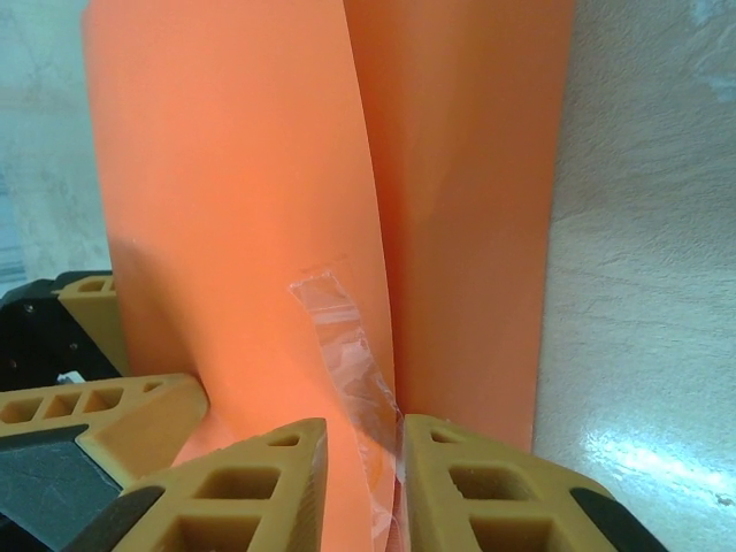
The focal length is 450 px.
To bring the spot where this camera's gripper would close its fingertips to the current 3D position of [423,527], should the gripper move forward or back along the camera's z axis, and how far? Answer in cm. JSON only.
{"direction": "back", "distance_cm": 2.6}

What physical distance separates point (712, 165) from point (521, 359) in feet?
0.222

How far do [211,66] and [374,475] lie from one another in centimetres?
10.4

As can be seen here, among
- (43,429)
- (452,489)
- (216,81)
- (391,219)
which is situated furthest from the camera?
(43,429)

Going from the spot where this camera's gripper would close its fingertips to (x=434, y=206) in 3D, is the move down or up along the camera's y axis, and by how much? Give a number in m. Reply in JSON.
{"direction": "up", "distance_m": 0.047}

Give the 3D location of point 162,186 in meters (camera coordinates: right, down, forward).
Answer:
(-0.062, -0.026, 0.137)

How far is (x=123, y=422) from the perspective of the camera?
0.451 feet

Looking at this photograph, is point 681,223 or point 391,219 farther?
point 681,223

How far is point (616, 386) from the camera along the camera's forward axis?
132 mm

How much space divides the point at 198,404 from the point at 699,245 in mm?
158

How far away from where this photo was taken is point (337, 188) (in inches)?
3.63

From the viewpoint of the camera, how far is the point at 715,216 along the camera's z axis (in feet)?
0.357

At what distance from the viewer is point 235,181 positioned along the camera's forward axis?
114 millimetres

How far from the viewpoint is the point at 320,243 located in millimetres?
99

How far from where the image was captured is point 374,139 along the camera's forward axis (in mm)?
84

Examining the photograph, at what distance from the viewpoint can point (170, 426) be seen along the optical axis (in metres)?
0.151

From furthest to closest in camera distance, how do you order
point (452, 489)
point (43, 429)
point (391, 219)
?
point (43, 429), point (391, 219), point (452, 489)

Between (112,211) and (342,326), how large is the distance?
115mm

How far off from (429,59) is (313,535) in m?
0.084

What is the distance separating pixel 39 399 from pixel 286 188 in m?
0.113

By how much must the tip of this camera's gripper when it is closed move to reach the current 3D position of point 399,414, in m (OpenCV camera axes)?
(0.007, -0.004, 0.002)

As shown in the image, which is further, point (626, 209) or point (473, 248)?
point (626, 209)

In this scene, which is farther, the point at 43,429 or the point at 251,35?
the point at 43,429

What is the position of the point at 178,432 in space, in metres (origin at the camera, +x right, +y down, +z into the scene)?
(-0.063, 0.054, 0.153)

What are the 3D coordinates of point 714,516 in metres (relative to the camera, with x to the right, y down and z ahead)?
(0.095, 0.066, 0.122)

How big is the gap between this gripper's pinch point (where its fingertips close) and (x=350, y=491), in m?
0.028

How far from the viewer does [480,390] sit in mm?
113
